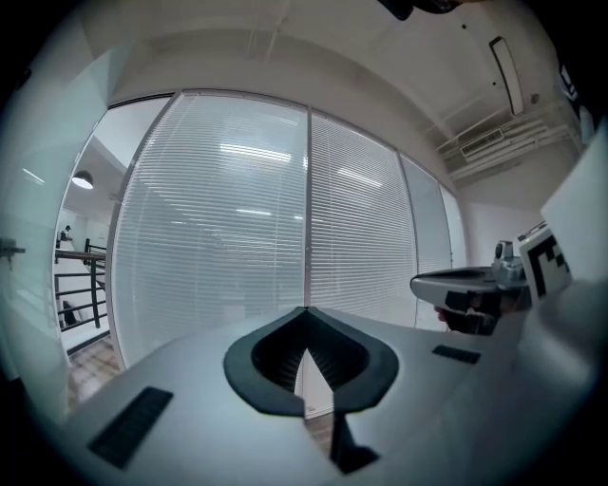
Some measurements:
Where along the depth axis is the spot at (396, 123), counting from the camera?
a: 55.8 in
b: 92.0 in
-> a
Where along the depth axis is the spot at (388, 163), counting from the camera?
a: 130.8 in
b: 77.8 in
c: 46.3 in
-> c
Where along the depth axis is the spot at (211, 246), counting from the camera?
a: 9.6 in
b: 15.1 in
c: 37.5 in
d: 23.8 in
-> d
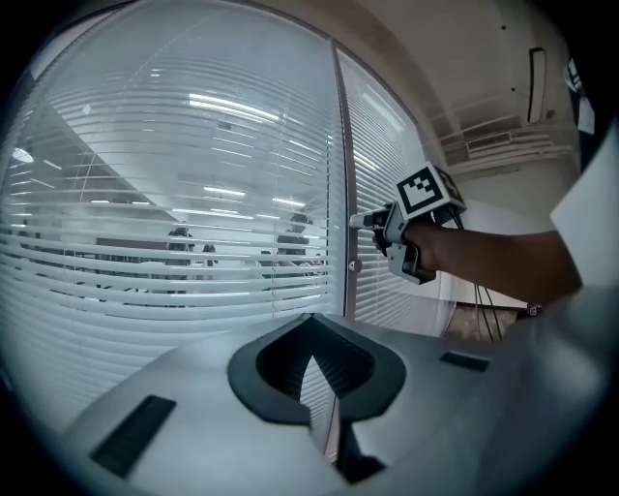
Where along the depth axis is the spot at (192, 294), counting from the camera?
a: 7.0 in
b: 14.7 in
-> a
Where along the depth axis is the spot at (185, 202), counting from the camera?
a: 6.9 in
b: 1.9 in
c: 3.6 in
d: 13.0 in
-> a
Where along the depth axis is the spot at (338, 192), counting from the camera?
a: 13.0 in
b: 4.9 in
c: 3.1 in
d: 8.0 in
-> a
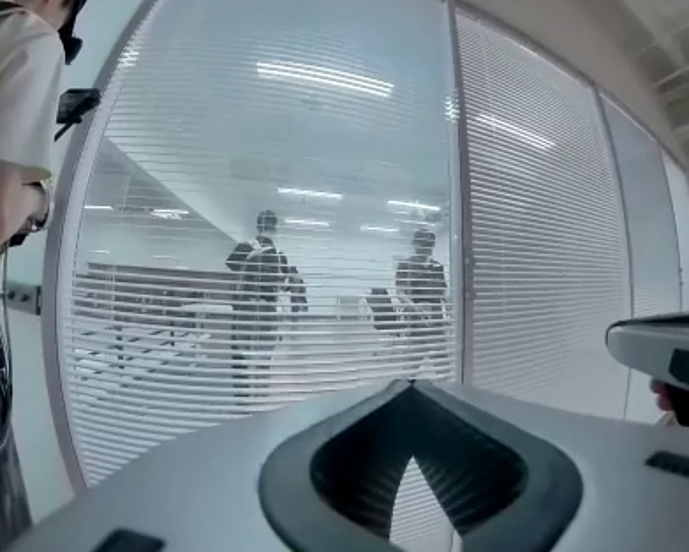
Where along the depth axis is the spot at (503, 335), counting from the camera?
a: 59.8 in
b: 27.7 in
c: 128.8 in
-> b
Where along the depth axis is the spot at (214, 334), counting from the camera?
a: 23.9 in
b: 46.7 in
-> a
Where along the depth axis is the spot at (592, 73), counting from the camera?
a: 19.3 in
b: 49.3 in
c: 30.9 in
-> c
